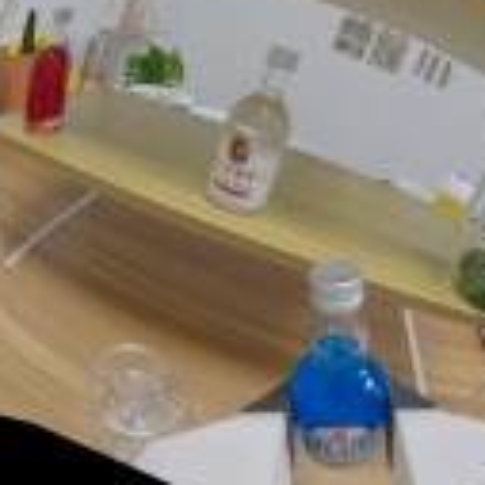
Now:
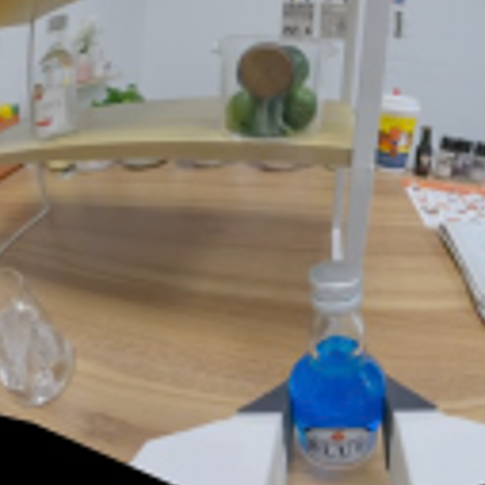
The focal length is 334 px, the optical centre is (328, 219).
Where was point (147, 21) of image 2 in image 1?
out of view
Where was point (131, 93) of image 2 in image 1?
[174, 59]
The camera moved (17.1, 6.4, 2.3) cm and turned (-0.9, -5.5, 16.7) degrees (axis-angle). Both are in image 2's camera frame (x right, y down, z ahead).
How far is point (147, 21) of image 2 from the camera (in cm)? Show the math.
In image 1: out of view, so can't triangulate
Depth by eye ≈ 161.5 cm
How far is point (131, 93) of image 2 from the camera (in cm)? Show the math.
In image 1: (174, 59)
Lens distortion: too large to triangulate
Depth by eye ≈ 121.6 cm
